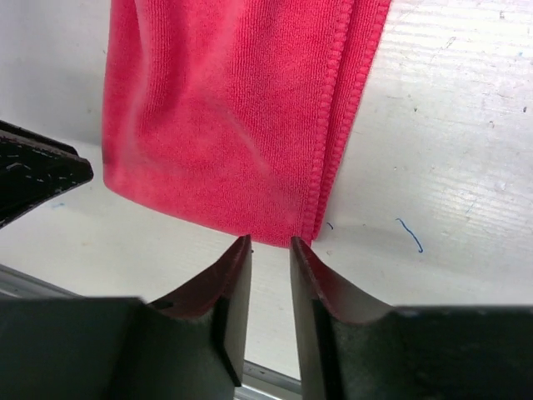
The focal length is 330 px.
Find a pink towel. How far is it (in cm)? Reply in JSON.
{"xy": [231, 96], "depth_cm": 16.7}
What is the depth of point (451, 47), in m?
0.147
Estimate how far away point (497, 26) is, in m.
0.139
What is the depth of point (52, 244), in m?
0.274
